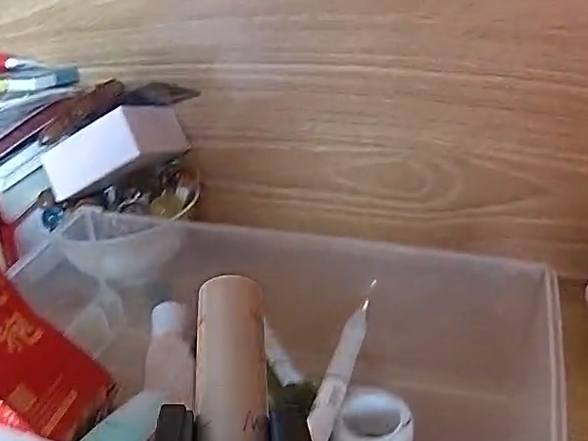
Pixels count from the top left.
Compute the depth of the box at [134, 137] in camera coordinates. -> approximately 13.9 in
